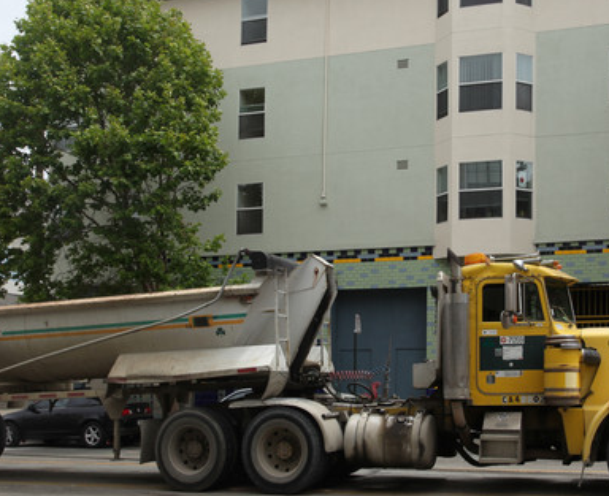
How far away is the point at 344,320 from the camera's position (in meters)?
24.9

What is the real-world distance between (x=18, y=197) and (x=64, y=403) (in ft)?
15.6

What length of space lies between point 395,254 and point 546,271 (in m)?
13.4

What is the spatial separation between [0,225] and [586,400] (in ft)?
48.2

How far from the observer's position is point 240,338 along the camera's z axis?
11526 mm

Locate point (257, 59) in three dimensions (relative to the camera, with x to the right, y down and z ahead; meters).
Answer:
(-1.31, -5.33, 26.43)

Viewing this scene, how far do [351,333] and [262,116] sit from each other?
21.5 feet

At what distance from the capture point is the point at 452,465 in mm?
14488

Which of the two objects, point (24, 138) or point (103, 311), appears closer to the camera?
point (103, 311)

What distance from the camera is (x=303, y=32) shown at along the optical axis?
85.0 ft

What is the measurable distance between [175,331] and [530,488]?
4.74 meters

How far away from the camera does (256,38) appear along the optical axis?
26.6 m

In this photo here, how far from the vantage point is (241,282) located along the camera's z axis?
12.4 metres

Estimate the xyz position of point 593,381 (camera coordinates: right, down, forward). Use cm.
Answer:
(320, 147, 1013)

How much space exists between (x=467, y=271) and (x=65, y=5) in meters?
14.2

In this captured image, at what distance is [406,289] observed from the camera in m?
23.8

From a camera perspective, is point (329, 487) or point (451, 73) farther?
point (451, 73)

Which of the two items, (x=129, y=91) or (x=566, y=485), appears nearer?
(x=566, y=485)

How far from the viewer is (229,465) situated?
11.3m

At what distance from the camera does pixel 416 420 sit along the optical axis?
35.9ft

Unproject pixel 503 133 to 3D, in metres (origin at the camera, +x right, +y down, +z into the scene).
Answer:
(4.87, -2.80, 22.49)
